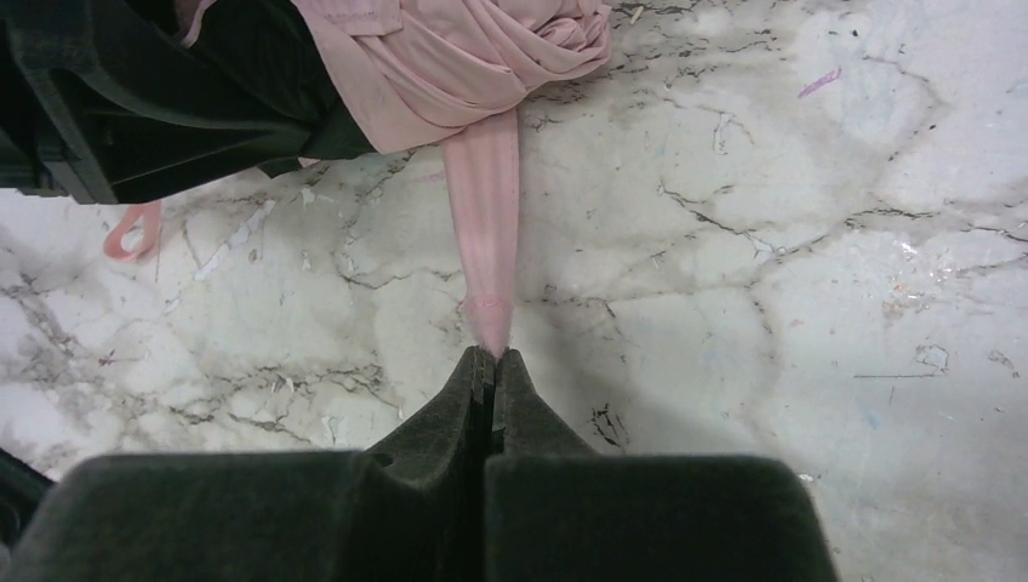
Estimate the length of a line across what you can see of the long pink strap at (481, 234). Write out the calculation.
Actual size ~ 2.0 cm
Endpoints: (456, 236), (516, 232)
Apparent size = sqrt((516 - 456)**2 + (236 - 232)**2) = 60 px
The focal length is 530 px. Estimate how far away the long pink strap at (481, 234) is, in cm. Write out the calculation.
Depth = focal length * actual size / apparent size = 530 * 2.0 / 60 = 17.7 cm
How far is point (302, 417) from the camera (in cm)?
21.3
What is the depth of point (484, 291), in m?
0.163
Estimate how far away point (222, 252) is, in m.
0.233
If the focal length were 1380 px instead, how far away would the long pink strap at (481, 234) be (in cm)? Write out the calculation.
Depth = focal length * actual size / apparent size = 1380 * 2.0 / 60 = 46.0 cm
